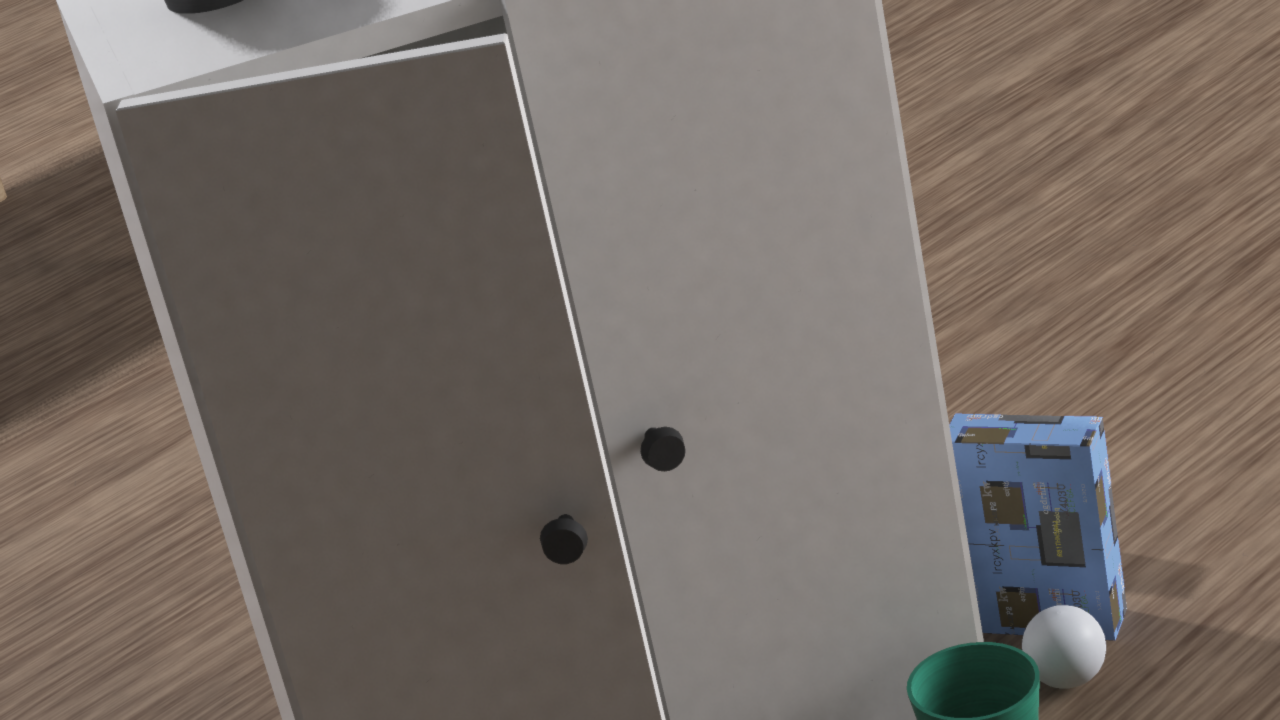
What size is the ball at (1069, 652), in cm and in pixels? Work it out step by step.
Real size ≈ 5.5 cm
Opposite edges: (1045, 610), (1086, 682)
Apparent size = sqrt((1086 - 1045)^2 + (682 - 610)^2) = 83 px
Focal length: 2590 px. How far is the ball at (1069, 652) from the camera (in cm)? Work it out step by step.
Depth = focal length * real size / apparent size = 2590 * 5.5 / 83 = 171.6 cm
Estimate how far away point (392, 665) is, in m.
1.57
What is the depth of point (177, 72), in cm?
143.7
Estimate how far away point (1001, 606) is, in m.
1.84
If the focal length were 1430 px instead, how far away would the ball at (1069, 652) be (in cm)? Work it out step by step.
Depth = focal length * real size / apparent size = 1430 * 5.5 / 83 = 94.8 cm
